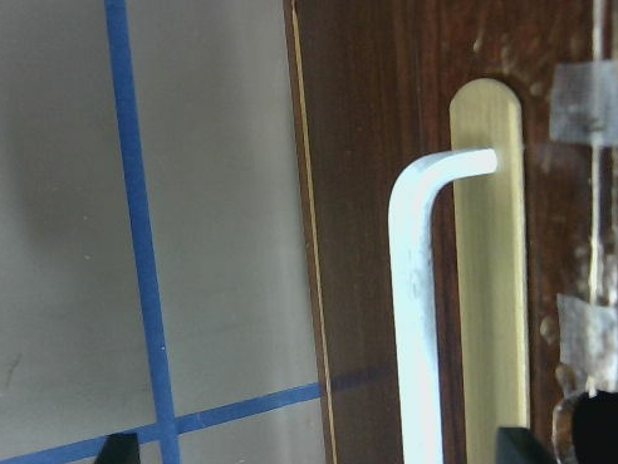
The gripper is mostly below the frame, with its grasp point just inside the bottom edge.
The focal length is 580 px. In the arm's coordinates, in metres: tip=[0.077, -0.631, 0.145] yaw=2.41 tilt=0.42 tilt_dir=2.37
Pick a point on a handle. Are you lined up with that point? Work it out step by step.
Handle: at (413, 343)
Going straight down, the gripper lands at: (168, 306)
Offset right in the image ≈ 0.037 m
Offset up in the image ≈ 0.021 m (measured parallel to the ground, though from here the point appears below the landing spot)
Image right, in the arm's axes = (cos(yaw), sin(yaw)) = (cos(2.41), sin(2.41)) = (-0.744, 0.668)
Image up, in the arm's axes = (-sin(yaw), cos(yaw)) = (-0.668, -0.744)
Move = offset right * image right + offset up * image up = 0.037 * (-0.744, 0.668) + 0.021 * (-0.668, -0.744) = (-0.042, 0.009) m
Goal = tip + move = (0.077, -0.631) + (-0.042, 0.009) = (0.035, -0.622) m
Distance to move = sqrt((-0.042)^2 + 0.009^2) = 0.043 m
Lined up (within 0.02 m)? 0.043 >= 0.02, so no
